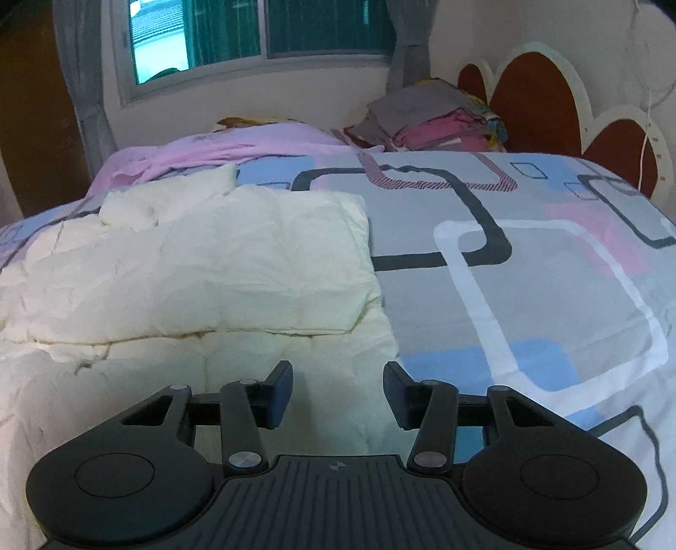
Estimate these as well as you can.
Which one is more in the foreground, the rumpled pale pink blanket @ (x=220, y=148) or the large cream-white crumpled cotton garment @ (x=198, y=291)? large cream-white crumpled cotton garment
distance the large cream-white crumpled cotton garment @ (x=198, y=291) and the rumpled pale pink blanket @ (x=220, y=148)
Use cm. Number only. 54.3
Which lies at the greater depth: pixel (x=341, y=285) or pixel (x=142, y=380)? pixel (x=341, y=285)
Depth to pixel (x=162, y=81), please. Use cm. Number only. 124.9
